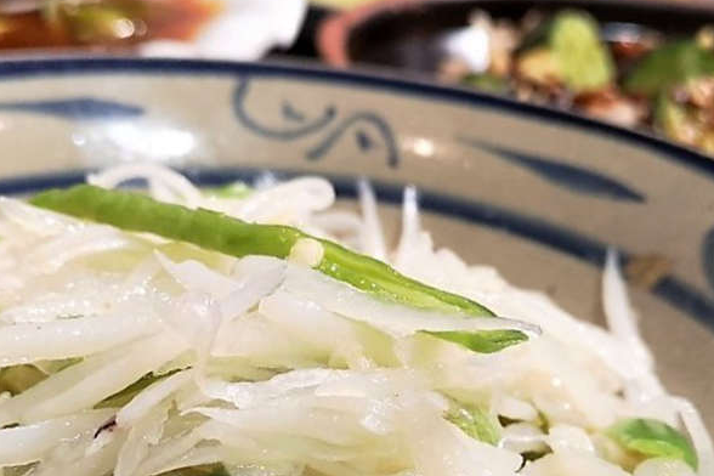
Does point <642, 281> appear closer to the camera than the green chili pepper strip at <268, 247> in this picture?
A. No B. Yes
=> A. No
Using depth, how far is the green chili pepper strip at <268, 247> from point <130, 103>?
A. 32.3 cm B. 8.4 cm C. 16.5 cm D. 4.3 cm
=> B. 8.4 cm
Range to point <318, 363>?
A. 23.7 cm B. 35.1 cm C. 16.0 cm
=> A. 23.7 cm
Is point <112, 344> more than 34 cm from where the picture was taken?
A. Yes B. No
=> B. No
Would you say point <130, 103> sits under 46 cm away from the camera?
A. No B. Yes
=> B. Yes
